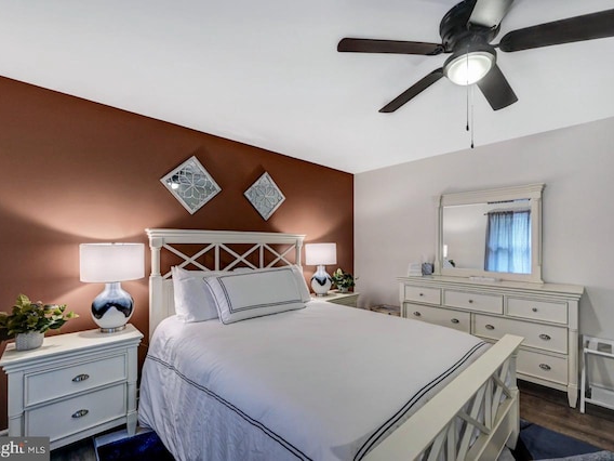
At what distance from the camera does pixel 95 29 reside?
157 centimetres

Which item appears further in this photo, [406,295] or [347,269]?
[347,269]

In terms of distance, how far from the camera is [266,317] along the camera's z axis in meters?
2.29

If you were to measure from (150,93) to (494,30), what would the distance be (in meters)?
2.19

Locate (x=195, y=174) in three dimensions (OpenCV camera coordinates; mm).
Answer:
(-1057, -530, 2832)

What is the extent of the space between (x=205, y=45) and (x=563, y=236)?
330cm

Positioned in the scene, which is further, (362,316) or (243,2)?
(362,316)

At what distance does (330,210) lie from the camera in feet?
13.4

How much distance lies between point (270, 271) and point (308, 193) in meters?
1.50

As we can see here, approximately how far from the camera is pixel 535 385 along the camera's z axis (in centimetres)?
260

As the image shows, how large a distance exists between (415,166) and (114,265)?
3373mm

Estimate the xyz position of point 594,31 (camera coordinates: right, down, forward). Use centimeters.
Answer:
(118, -81, 113)

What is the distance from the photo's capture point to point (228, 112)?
96.9 inches

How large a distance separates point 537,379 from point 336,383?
2.28 metres

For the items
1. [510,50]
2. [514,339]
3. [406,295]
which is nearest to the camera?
[510,50]

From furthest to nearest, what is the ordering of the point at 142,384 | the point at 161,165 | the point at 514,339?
the point at 161,165 → the point at 142,384 → the point at 514,339

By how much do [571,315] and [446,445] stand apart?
78.9 inches

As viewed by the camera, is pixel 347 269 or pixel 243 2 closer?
pixel 243 2

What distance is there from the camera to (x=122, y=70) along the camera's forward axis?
1925mm

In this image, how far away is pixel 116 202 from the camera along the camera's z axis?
7.91 ft

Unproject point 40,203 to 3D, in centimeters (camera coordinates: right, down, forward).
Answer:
(-185, -18, 213)

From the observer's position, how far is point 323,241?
158 inches

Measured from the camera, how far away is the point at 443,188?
3.46 meters
